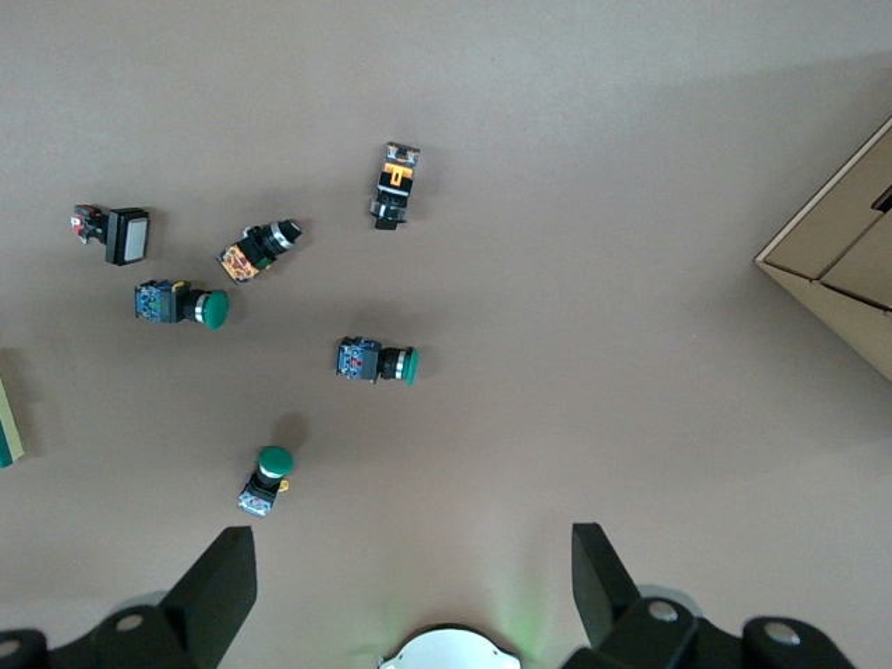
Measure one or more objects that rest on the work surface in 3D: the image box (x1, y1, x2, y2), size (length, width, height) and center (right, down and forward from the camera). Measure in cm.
small toy robot: [371, 142, 420, 230], [7.6, 3.2, 3.4], [-4.7, -13.3, 48.8] cm
small toy robot: [71, 205, 149, 266], [6.6, 4.9, 3.3], [-31.5, -9.8, 50.2] cm
small toy robot: [217, 219, 302, 284], [7.7, 3.6, 2.8], [-17.4, -8.4, 51.0] cm
small toy robot: [135, 280, 229, 330], [8.3, 3.7, 3.3], [-25.4, -3.2, 52.7] cm
small toy robot: [337, 337, 418, 386], [7.7, 3.5, 3.0], [-6.8, 2.5, 55.0] cm

